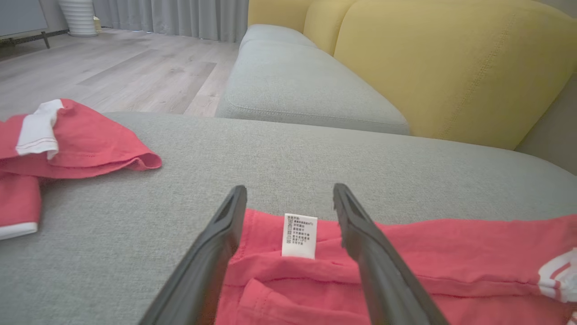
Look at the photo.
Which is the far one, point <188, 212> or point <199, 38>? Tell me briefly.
Of point <188, 212> and point <199, 38>, the one farther from the camera is point <199, 38>.
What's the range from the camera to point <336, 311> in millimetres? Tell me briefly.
The z-distance from the camera to point <336, 311> is 142 mm.
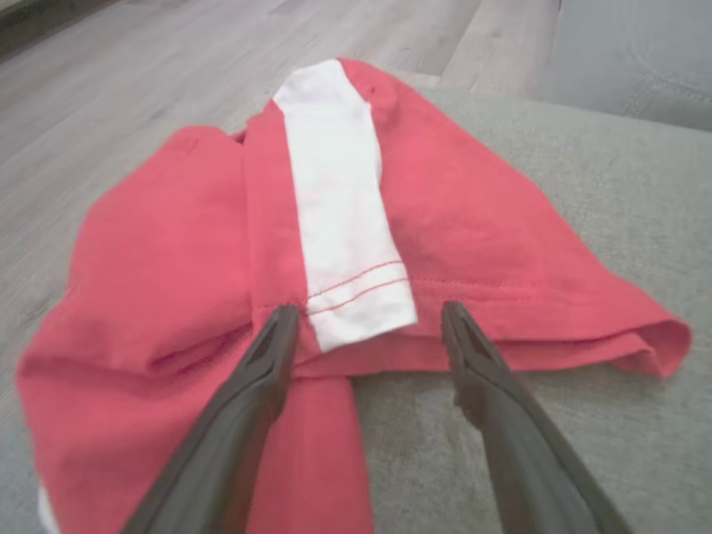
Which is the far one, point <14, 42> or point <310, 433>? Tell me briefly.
Of point <14, 42> and point <310, 433>, the one farther from the camera is point <14, 42>.
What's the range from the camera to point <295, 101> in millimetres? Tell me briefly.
The z-distance from the camera to point <295, 101> is 142 mm.
